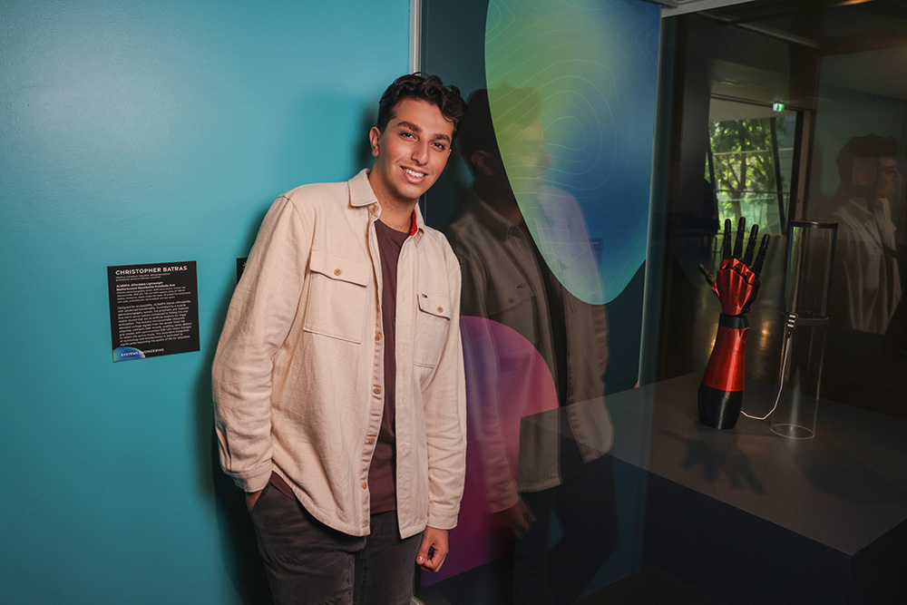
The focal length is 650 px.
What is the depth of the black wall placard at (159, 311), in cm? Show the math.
Endpoints: (153, 263), (153, 356)
Actual size ≈ 24.8 cm
Size in pixels = 356 - 263 = 93 px
Distance = focal length * actual size / size in pixels = 650 * 24.8 / 93 = 173.3 cm
